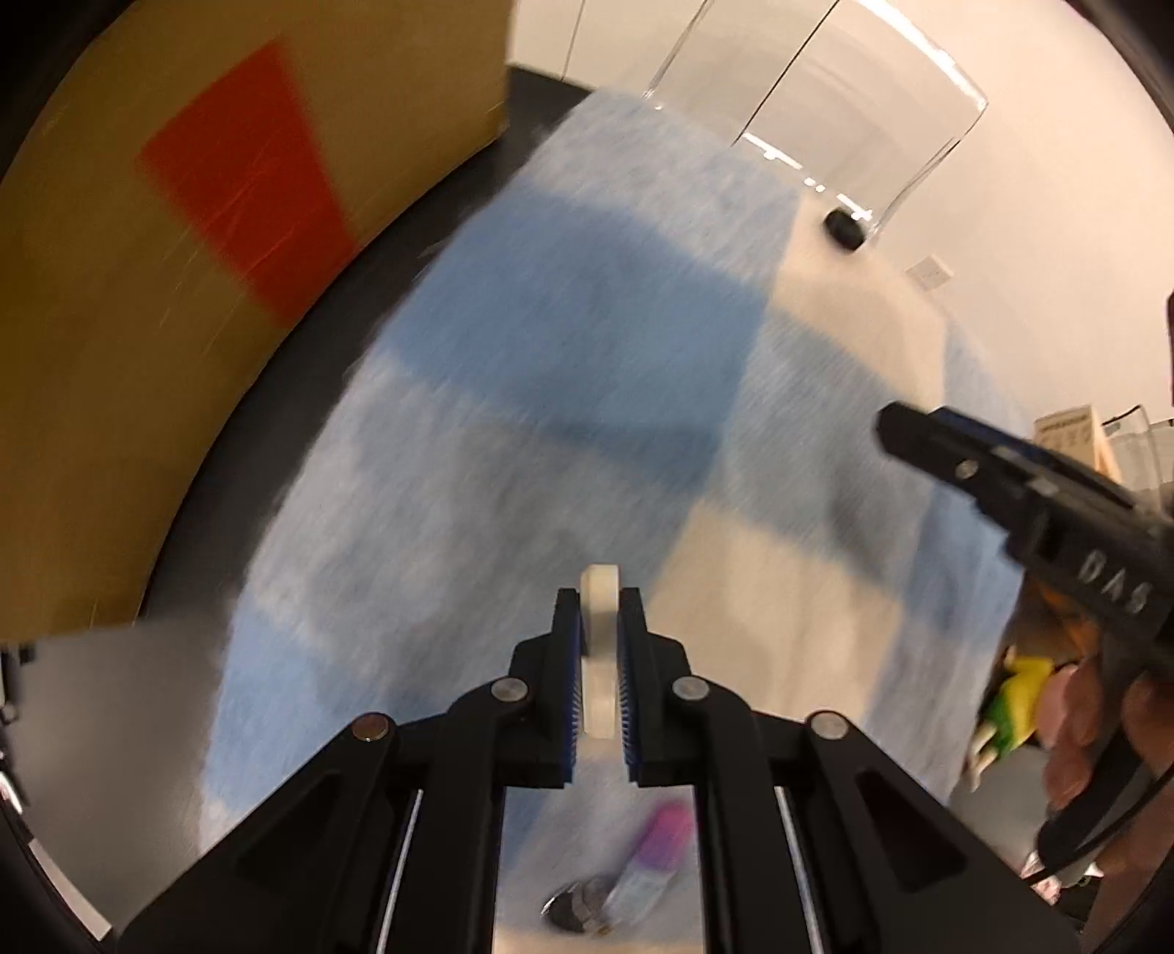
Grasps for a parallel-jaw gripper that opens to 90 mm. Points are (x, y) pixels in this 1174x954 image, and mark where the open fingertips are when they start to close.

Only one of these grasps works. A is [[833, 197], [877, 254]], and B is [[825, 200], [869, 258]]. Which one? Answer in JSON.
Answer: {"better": "B", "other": "slips"}

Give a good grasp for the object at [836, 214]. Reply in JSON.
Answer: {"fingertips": [[825, 200], [863, 260]]}

